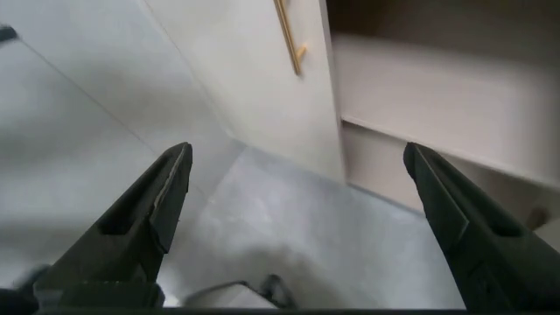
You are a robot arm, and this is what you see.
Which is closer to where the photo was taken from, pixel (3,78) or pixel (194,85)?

That would be pixel (3,78).

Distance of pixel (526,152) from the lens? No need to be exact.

Estimated at 46 cm.

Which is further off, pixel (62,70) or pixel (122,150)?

Pixel (122,150), by depth.

